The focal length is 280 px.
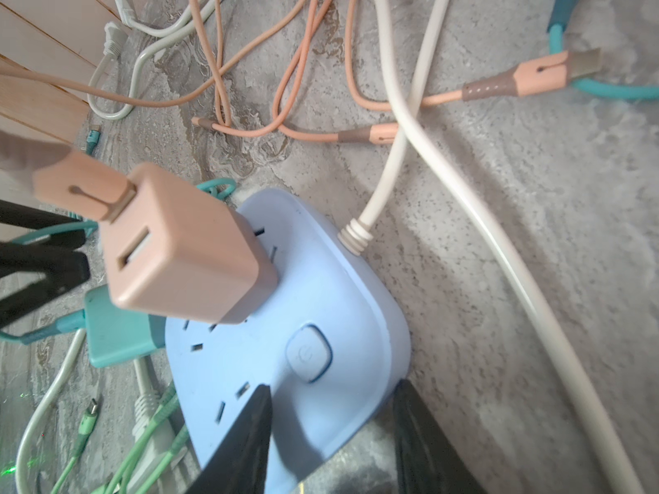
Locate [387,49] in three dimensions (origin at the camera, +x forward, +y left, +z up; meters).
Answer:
(0.111, -0.023, 0.075)

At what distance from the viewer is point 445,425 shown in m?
0.10

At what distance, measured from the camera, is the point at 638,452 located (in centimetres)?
7.6

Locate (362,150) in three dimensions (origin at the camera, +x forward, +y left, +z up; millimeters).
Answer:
(135, -16, 44)

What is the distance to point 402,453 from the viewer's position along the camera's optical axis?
0.09 meters

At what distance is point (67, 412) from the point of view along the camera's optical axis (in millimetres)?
227

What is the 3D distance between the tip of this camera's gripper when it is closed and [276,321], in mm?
30

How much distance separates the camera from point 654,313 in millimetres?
79

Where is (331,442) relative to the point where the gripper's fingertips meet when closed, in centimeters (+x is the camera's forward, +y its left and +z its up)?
(-1.0, -0.3, -0.7)

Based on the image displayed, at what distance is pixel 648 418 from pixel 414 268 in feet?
0.24

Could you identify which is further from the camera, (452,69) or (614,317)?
(452,69)

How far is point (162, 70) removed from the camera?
260 mm

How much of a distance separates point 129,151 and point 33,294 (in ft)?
0.62

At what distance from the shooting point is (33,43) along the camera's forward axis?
33.0 centimetres

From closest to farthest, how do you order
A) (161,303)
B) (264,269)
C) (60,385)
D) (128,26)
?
(161,303) → (264,269) → (60,385) → (128,26)

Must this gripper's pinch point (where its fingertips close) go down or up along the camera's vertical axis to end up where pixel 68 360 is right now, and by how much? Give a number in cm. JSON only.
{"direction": "down", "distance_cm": 4.2}

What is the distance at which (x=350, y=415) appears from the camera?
8.4cm

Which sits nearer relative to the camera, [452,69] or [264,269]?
[264,269]

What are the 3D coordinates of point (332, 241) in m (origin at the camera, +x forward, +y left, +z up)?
(0.099, -0.001, 0.002)

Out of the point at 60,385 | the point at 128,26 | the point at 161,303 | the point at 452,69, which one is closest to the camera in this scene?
the point at 161,303

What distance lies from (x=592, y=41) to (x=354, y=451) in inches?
6.56

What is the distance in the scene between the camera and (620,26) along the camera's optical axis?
94mm

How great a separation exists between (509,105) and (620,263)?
63 millimetres

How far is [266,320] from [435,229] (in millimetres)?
74

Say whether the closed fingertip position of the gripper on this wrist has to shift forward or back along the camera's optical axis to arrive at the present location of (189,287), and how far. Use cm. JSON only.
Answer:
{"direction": "back", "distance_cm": 2.0}

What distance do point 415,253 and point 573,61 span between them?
76 millimetres

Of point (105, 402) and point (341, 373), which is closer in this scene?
point (341, 373)
